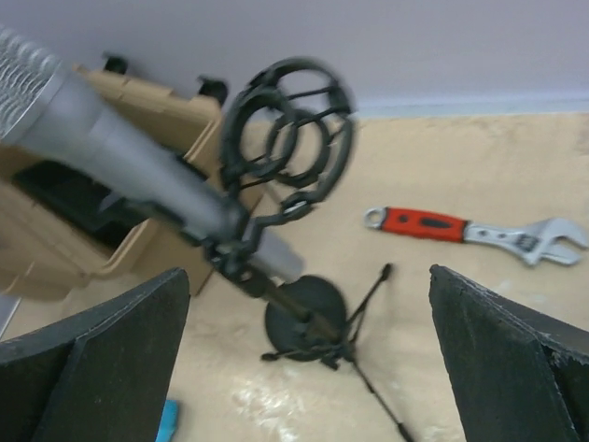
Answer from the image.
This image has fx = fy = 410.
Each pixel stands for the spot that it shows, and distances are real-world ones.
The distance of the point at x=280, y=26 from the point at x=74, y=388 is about 0.570 metres.
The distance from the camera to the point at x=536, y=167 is 0.490 metres.
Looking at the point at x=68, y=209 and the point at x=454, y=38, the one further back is the point at x=68, y=209.
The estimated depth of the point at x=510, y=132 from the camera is 0.526 metres.
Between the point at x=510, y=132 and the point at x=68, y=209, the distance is 0.672 metres.
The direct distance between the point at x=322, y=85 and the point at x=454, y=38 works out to 0.212 metres.
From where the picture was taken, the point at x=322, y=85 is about 0.643 metres away.
